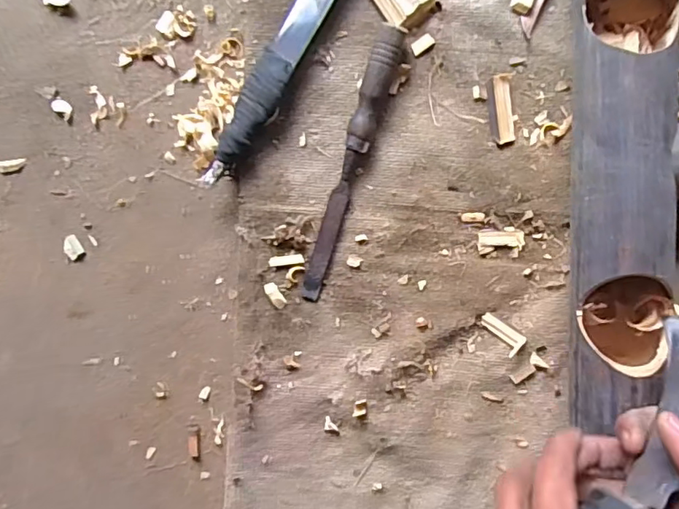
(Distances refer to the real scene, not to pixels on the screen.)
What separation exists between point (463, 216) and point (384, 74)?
140 mm

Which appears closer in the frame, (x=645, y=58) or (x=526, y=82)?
(x=645, y=58)

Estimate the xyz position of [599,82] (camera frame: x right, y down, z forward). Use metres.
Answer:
(0.197, -0.129, 0.382)

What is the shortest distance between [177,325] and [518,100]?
1.203 feet

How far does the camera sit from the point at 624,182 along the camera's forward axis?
1.240 ft

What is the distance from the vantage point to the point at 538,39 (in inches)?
17.36

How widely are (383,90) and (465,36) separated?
8.6 cm

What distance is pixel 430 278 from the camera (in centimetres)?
47.8

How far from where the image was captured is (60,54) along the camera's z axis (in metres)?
0.510

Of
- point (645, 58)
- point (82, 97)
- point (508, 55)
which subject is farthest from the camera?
point (82, 97)

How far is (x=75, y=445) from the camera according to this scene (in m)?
0.543

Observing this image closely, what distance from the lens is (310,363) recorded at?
502 mm

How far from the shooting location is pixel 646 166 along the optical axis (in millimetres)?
374

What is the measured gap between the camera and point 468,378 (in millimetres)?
482

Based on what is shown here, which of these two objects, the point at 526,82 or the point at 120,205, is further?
the point at 120,205

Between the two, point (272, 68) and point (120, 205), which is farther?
point (120, 205)

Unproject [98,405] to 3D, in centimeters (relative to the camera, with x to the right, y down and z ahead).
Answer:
(-21.7, 13.7, 54.0)

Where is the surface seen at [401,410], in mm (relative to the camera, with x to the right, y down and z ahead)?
(59, 138, 492)

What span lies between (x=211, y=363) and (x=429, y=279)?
21.4 centimetres

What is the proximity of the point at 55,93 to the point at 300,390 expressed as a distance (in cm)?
35.0

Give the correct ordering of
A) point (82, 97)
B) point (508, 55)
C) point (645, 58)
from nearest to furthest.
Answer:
point (645, 58), point (508, 55), point (82, 97)

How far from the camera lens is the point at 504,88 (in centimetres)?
44.5

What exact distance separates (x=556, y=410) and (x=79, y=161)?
485 millimetres
